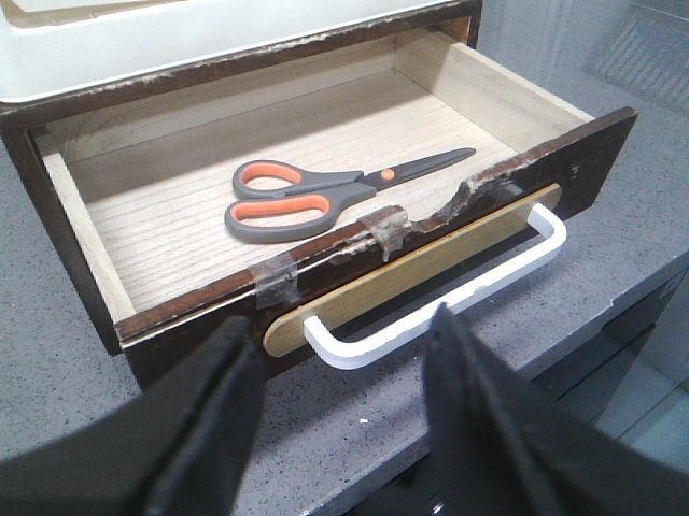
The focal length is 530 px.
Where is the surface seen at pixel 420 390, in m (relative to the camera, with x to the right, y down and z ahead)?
(0.055, 0.114, 0.386)

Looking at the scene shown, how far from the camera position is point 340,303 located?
25.4 centimetres

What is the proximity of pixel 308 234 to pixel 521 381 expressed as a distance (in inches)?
9.92

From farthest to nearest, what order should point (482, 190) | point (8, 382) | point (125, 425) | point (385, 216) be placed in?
1. point (8, 382)
2. point (482, 190)
3. point (385, 216)
4. point (125, 425)

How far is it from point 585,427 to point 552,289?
16.08 inches

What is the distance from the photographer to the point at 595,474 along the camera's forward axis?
0.213 ft

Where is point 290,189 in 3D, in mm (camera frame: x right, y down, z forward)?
(-38, -30, 357)

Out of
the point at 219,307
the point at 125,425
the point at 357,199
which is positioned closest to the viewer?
the point at 125,425

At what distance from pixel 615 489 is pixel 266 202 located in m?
0.300

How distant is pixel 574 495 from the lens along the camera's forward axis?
0.064m

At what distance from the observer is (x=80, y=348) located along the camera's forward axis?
41.8 centimetres

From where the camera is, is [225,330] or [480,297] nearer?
[225,330]

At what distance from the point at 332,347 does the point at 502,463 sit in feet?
0.535

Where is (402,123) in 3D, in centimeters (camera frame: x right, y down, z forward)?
(4.6, -9.1, 43.2)

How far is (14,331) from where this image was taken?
43.1 cm

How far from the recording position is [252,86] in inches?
16.83

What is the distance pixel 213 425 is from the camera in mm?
85

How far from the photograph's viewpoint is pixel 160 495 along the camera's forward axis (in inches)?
2.60

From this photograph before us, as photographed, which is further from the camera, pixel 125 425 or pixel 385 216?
pixel 385 216

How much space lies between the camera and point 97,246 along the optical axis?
251 millimetres

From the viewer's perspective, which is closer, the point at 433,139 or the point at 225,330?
the point at 225,330

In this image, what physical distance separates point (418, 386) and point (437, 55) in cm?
27.0

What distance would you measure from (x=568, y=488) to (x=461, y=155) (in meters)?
0.346
